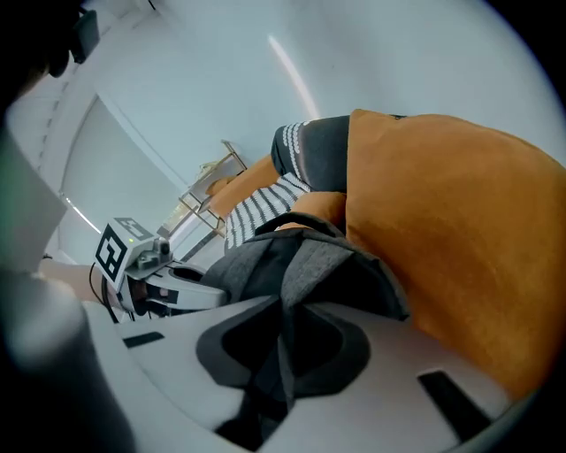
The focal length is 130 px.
Measured from the camera, the spot at pixel column 196, row 157 is 44.5 inches away.
Measured from the camera, the spot at pixel column 167, row 162 is 40.9 inches away.
Measured from the camera, the spot at pixel column 392, row 148 is 4.0 inches away.
Measured from the camera, the spot at pixel column 245, row 188 is 34.1 inches away.
Measured from the camera, the spot at pixel column 314, row 130 is 14.9 inches away.
Measured from the camera, the spot at pixel column 274, row 217 is 24.4 inches away.
